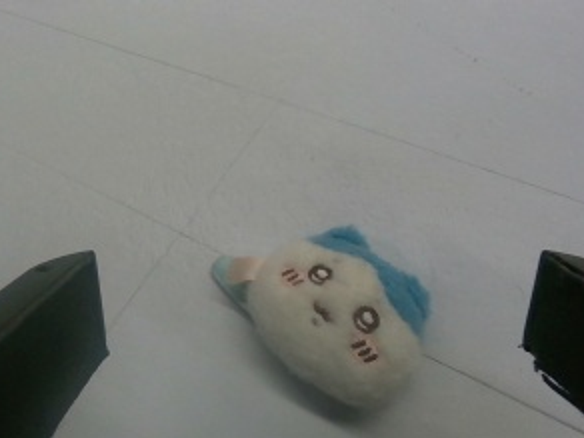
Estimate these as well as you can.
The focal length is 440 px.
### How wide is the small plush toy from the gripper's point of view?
approximately 6.2cm

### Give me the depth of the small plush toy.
approximately 13.9cm

